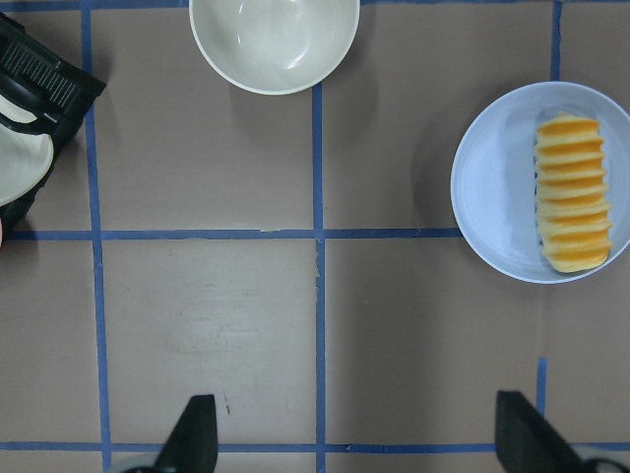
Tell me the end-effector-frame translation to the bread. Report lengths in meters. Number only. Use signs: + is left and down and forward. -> (-0.229, -0.058, 0.278)
